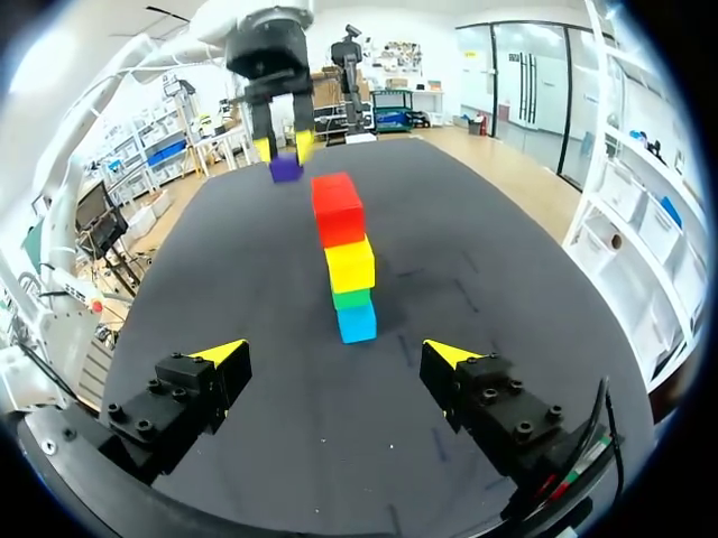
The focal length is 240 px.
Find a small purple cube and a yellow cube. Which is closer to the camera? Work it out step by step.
Small purple cube: at (285, 168), depth ≈ 24.8 cm
Yellow cube: at (350, 262), depth ≈ 15.4 cm
Comparison: 15.4 < 24.8
Closer: yellow cube
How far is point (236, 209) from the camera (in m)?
0.429
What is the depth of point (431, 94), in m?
3.590
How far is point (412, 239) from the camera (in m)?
0.299
